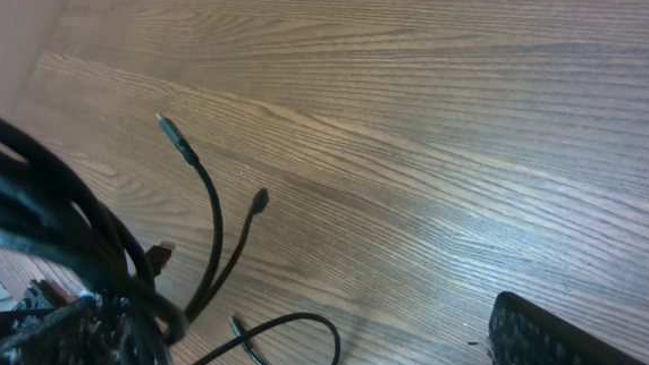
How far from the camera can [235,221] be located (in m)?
0.44

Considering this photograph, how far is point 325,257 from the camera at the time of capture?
37.6 cm

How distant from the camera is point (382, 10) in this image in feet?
1.39

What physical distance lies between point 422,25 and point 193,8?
397mm

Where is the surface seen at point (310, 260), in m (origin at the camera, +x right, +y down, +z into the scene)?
(-0.015, 0.080, 0.382)

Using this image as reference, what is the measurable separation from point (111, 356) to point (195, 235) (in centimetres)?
39.4

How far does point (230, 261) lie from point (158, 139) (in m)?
0.24

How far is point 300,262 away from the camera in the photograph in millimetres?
387

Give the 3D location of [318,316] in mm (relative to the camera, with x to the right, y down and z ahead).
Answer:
(-6, 131, 361)

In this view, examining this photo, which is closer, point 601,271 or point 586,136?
point 601,271

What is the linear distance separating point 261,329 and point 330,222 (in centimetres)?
13.4

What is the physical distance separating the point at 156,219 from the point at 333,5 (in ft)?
1.21

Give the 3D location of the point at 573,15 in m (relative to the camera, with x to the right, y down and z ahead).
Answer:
(0.223, -0.150, 0.330)

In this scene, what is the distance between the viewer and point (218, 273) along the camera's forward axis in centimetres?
43.0

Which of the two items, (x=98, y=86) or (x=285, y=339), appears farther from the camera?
(x=98, y=86)

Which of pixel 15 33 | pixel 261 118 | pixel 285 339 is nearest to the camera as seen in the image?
pixel 285 339

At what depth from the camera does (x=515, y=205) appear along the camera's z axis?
312 millimetres

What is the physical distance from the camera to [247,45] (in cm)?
50.9

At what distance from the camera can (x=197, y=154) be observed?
49.6 cm

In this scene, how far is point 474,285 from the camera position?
0.31m

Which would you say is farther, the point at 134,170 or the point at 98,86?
the point at 98,86

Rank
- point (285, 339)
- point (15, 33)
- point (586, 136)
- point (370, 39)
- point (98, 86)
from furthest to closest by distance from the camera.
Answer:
1. point (15, 33)
2. point (98, 86)
3. point (370, 39)
4. point (285, 339)
5. point (586, 136)

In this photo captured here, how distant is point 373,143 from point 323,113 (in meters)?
0.07
